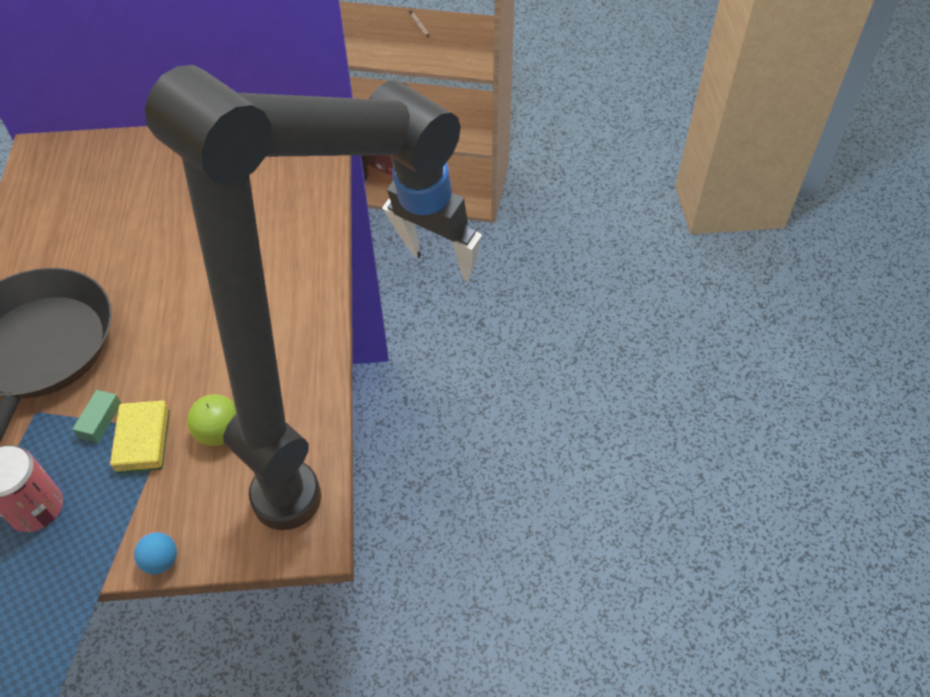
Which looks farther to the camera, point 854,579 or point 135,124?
point 854,579

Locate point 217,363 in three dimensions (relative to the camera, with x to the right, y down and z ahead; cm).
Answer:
(-37.3, 2.3, 136.4)

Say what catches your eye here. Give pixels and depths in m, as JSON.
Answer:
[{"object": "ball", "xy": [155, 553], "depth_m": 1.133}, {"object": "can", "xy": [26, 491], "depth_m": 1.138}]

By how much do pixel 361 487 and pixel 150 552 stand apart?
3.355 ft

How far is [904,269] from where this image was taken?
2520 mm

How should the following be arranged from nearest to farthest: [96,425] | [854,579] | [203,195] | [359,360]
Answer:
[203,195], [96,425], [854,579], [359,360]

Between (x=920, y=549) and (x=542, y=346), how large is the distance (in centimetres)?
100.1

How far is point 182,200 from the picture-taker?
1.57m

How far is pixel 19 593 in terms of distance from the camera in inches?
45.46

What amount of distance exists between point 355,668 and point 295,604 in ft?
0.65

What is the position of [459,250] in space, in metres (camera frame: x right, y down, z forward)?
(-0.007, -0.118, 1.093)

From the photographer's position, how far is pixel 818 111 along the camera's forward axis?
226.8 centimetres

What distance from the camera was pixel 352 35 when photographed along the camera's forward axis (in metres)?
2.35

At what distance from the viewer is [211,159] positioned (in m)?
0.72

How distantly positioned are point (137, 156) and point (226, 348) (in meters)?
0.85

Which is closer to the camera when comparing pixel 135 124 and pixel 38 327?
pixel 38 327

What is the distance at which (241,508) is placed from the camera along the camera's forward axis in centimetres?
122.1

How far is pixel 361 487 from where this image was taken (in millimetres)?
2140
